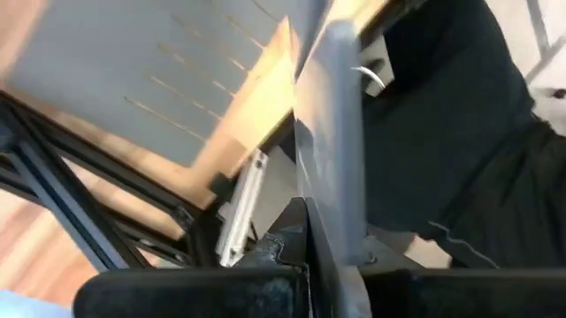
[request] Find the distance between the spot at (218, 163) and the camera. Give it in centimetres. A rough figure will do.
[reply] I'd say 36 cm.
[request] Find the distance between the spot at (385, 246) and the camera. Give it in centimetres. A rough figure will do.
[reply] I'd say 7 cm.
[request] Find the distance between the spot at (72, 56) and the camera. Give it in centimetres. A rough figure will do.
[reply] I'd say 26 cm.
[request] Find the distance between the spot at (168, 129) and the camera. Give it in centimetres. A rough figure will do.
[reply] I'd say 32 cm.
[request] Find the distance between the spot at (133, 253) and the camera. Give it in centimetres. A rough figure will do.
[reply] I'd say 21 cm.
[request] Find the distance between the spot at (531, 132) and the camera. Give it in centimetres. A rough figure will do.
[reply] I'd say 56 cm.
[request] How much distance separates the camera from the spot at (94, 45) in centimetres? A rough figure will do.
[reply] It's about 27 cm away.
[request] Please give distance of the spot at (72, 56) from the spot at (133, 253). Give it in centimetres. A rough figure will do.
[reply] It's about 19 cm.
